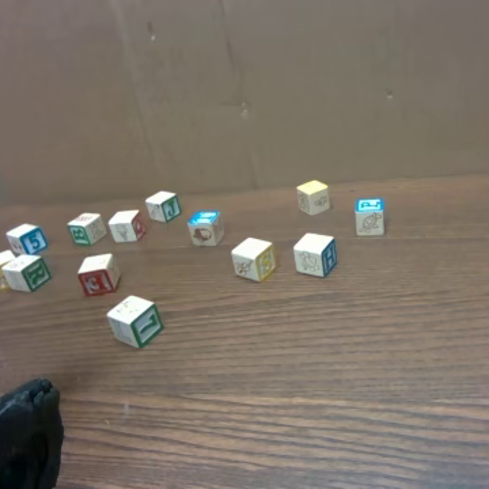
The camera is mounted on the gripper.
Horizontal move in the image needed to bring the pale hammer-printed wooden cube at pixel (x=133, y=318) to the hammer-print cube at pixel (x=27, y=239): left.
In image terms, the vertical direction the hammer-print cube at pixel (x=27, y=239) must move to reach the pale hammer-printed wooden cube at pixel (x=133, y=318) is down.
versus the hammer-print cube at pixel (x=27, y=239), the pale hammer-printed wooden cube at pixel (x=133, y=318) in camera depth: closer
